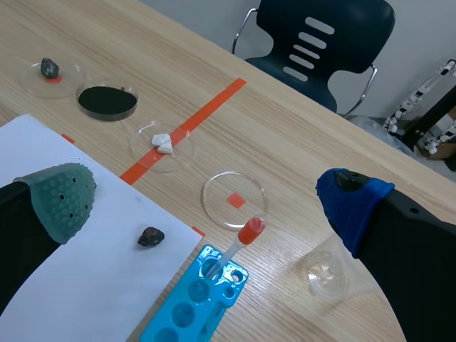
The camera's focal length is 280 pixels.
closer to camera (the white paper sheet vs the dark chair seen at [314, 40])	the white paper sheet
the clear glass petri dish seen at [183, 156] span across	91 millimeters
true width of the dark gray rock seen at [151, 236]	22 millimeters
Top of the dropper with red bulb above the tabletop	156 millimeters
